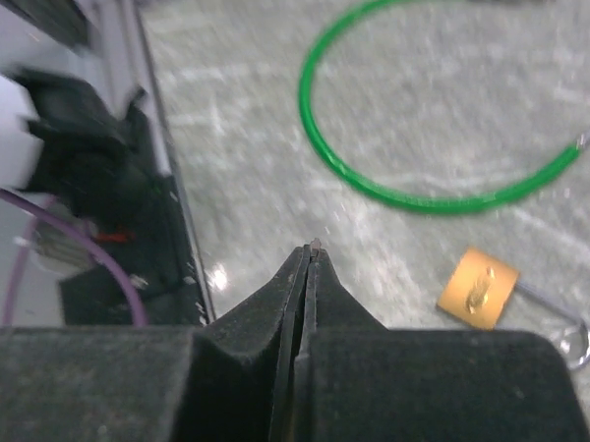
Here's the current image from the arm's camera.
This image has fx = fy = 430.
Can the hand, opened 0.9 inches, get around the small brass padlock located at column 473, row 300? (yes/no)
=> No
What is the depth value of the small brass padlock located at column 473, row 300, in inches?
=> 13.0 inches
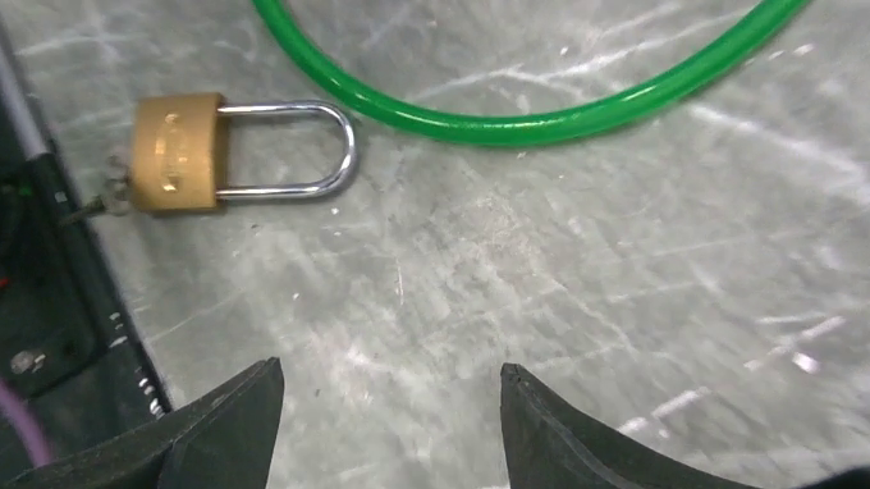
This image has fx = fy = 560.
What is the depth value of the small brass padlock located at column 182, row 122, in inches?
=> 10.5 inches
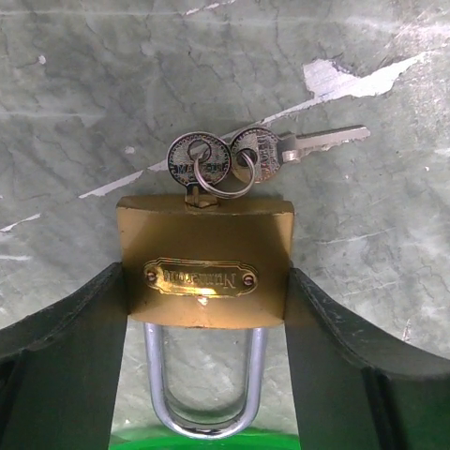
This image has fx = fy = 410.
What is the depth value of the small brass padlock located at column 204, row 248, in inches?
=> 5.2 inches
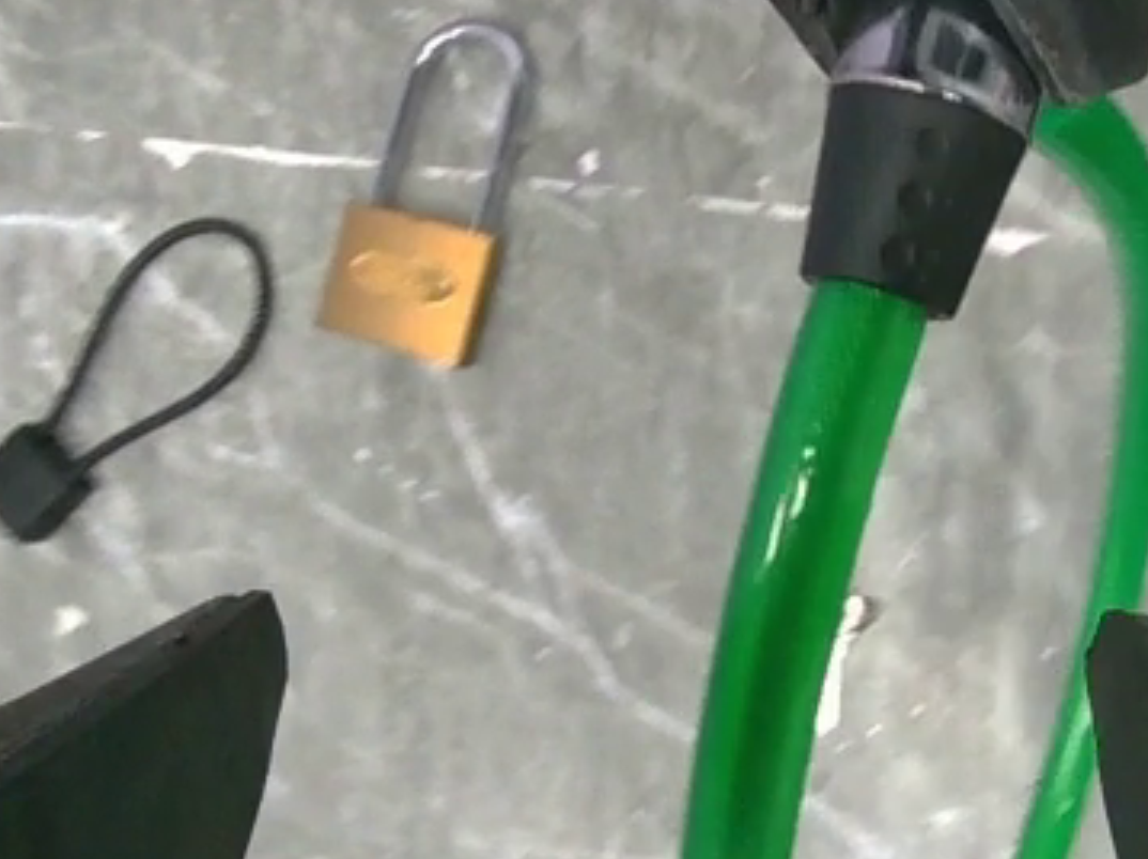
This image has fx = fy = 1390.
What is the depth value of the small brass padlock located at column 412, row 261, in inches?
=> 18.3 inches
